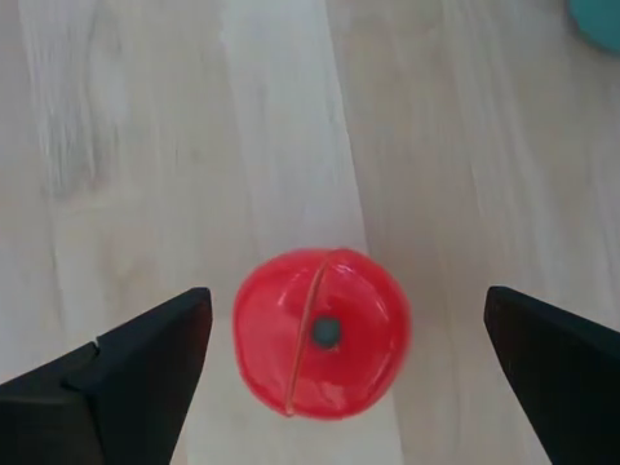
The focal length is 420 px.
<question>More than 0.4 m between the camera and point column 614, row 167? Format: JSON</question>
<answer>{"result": false}</answer>
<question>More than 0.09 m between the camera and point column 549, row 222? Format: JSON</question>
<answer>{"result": true}</answer>
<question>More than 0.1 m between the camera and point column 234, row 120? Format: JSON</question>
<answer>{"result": true}</answer>
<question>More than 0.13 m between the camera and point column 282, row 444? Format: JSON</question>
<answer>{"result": true}</answer>
